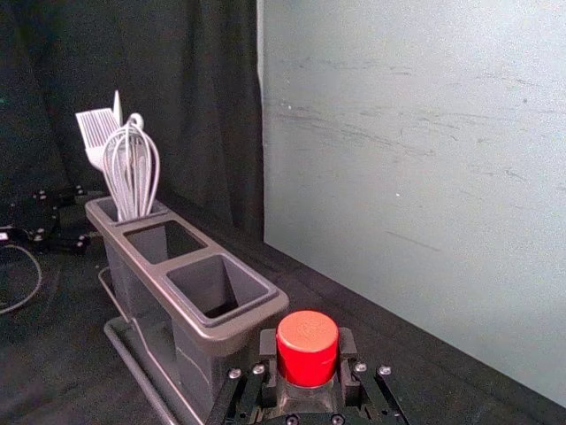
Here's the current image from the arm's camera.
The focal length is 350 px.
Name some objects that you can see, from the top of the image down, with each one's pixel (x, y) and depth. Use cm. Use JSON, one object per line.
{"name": "white whisk", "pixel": [131, 158], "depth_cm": 29.4}
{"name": "gray utensil holder", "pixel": [196, 309], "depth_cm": 19.7}

